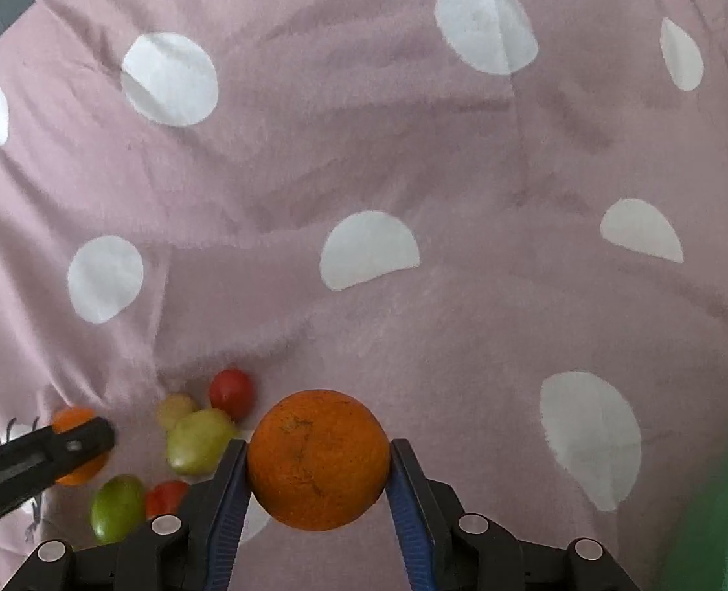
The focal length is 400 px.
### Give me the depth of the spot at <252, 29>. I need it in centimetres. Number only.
19.1

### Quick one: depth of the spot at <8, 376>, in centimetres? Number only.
21.9

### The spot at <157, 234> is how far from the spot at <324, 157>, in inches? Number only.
5.4

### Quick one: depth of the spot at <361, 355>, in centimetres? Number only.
21.3

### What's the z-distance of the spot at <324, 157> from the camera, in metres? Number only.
0.243

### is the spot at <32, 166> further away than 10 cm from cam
Yes.

